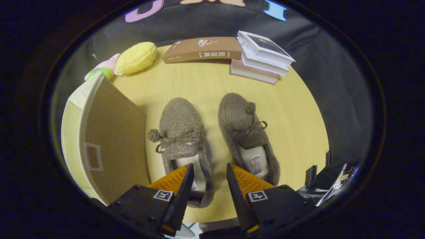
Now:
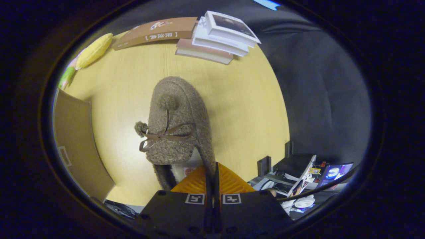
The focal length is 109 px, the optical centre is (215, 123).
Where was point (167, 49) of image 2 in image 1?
[221, 68]
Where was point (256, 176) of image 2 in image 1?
[303, 186]
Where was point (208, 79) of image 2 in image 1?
[263, 97]
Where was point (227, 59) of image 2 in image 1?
[274, 79]
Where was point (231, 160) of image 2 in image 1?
[287, 170]
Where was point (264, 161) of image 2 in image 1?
[311, 170]
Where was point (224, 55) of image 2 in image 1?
[270, 75]
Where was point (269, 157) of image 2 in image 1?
[315, 166]
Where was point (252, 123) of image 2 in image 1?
[301, 135]
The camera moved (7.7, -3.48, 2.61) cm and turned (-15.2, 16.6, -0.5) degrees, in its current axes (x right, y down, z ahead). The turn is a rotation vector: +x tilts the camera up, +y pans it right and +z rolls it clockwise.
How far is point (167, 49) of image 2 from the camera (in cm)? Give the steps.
In image 1: (221, 68)
Lens distortion: too large to triangulate
Depth ≈ 22.8 cm
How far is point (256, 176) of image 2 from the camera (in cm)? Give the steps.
In image 1: (303, 186)
Lens distortion: too large to triangulate
Depth ≈ 31.6 cm
